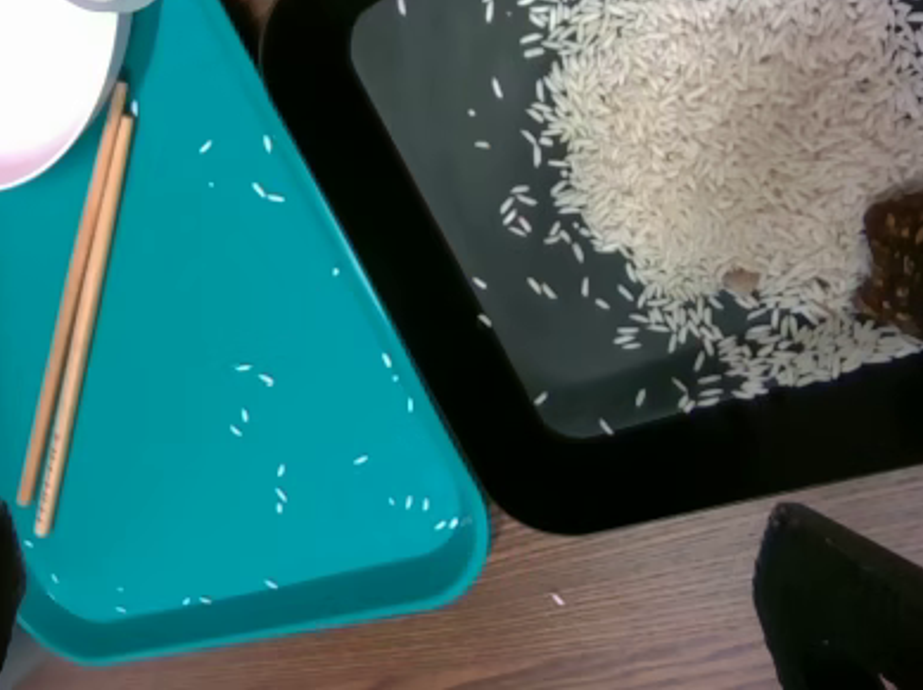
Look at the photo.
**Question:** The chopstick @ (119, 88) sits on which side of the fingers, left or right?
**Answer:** Left.

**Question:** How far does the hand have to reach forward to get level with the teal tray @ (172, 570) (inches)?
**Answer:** 8.1 inches.

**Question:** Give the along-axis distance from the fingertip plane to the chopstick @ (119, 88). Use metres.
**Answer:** 0.217 metres.

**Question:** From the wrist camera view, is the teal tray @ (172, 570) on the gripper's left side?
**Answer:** Yes.

